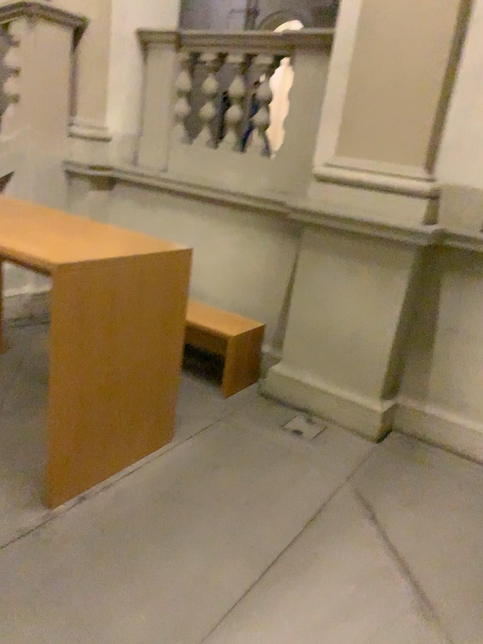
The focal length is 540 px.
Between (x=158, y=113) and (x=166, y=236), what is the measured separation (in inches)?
39.6

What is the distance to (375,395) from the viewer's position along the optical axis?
127 inches

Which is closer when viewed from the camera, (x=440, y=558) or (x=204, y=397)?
(x=440, y=558)

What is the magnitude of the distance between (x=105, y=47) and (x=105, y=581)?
376cm

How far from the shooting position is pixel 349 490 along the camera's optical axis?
2760 mm

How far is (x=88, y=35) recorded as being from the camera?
4.05 meters

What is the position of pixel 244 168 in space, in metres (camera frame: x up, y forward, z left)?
(1.09, 3.99, -0.03)

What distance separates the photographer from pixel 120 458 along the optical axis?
2617 millimetres

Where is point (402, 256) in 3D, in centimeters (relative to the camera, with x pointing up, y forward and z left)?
(34, 309, -93)

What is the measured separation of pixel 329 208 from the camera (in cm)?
315

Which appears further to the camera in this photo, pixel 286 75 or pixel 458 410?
pixel 286 75

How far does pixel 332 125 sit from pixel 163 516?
2.33 meters

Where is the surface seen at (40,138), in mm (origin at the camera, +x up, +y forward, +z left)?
(1366, 4141, 1550)

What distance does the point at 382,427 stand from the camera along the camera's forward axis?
328cm

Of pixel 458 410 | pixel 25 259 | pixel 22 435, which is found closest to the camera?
pixel 25 259

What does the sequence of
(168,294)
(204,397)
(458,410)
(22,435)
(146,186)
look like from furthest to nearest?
(146,186) → (204,397) → (458,410) → (22,435) → (168,294)

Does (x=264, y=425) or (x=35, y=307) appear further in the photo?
(x=35, y=307)

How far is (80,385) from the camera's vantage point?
2246 mm

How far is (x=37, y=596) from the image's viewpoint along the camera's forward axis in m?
1.88

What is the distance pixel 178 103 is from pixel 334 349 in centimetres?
235

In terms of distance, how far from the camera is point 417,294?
319cm

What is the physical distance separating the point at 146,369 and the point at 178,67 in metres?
2.72

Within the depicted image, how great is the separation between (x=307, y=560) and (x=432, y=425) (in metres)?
1.40
